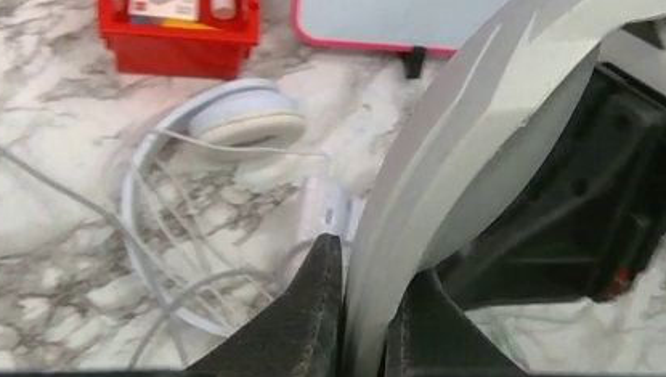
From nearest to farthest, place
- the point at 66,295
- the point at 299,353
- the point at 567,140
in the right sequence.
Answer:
1. the point at 299,353
2. the point at 567,140
3. the point at 66,295

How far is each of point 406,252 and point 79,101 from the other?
1.786 ft

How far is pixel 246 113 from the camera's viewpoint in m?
0.54

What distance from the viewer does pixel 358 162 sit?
0.63 meters

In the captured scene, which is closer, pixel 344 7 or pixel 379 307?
pixel 379 307

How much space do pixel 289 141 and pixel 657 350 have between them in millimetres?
390

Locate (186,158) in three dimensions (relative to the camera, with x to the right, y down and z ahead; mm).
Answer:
(-119, -26, 591)

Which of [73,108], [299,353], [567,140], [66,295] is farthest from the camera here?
[73,108]

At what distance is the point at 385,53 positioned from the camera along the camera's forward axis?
673mm

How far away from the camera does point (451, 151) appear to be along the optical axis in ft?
0.29

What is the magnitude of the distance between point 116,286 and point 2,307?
0.08 m

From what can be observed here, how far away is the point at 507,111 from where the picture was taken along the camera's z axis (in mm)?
88

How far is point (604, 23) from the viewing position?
0.09 meters

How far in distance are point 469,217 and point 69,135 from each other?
52.3cm

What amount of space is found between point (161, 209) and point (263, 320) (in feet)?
1.61

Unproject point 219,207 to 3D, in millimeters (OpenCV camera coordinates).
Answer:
(-91, 15, 582)

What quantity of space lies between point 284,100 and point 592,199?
0.31 m

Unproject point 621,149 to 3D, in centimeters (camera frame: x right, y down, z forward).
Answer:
(12.1, -1.6, 27.9)

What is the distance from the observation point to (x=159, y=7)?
2.016 ft

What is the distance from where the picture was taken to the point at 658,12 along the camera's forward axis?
85 mm

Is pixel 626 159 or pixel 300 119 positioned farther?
pixel 300 119

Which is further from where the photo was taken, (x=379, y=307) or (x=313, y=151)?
(x=313, y=151)

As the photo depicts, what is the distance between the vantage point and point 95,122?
0.59 m
